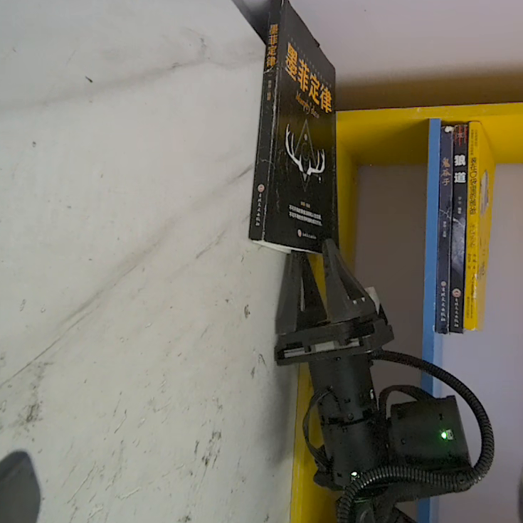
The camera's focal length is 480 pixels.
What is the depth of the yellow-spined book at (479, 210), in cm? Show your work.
True size ≈ 21.0 cm
Edges: (477, 329), (482, 125)
Apparent size = sqrt((482 - 477)^2 + (329 - 125)^2) = 204 px
Depth = focal length * true size / apparent size = 480 * 21.0 / 204 = 49.4 cm
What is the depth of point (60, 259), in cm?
22.1
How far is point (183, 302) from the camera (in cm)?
31.7
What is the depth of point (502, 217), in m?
0.67
